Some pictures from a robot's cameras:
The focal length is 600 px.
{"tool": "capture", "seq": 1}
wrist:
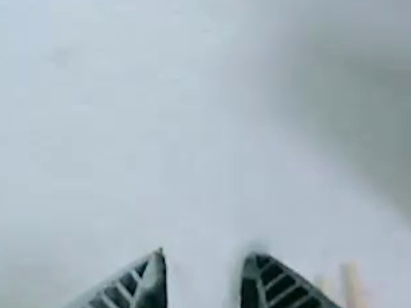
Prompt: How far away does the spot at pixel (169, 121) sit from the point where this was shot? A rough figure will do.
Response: 33 cm

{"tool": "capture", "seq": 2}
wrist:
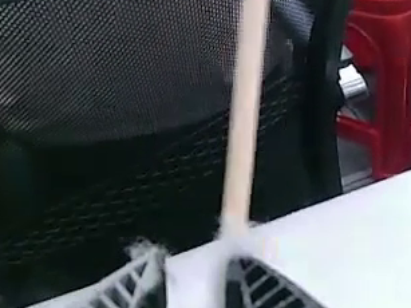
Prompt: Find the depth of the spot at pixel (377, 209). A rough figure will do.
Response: 42 cm

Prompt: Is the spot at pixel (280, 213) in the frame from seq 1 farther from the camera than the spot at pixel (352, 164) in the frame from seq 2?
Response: nope

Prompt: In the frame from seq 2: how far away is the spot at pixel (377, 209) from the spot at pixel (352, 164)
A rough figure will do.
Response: 106 cm

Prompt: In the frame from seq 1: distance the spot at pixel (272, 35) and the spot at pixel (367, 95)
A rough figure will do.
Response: 7 cm

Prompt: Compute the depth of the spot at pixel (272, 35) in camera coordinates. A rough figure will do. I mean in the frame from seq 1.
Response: 38 cm

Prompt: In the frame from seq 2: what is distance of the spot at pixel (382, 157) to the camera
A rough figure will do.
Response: 137 cm

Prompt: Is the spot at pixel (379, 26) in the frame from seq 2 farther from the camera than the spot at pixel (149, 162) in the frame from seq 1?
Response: yep

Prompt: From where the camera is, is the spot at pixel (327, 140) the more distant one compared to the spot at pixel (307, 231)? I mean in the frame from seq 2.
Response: yep

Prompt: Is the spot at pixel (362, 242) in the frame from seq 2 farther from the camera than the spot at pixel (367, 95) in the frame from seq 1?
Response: yep

